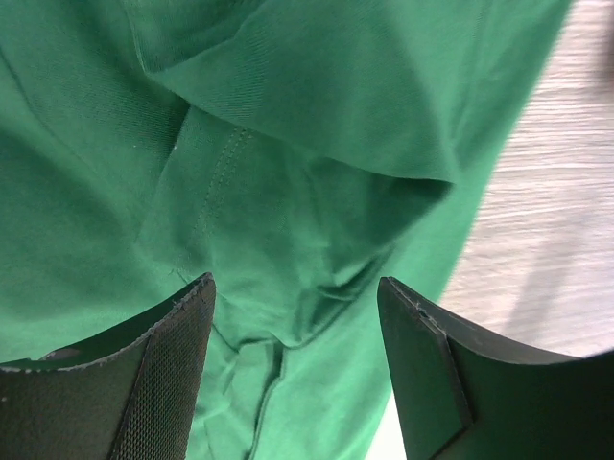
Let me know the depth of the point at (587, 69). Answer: 16cm
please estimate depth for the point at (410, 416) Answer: 11cm
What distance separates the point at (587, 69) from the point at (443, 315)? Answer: 15cm
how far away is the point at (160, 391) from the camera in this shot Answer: 9cm
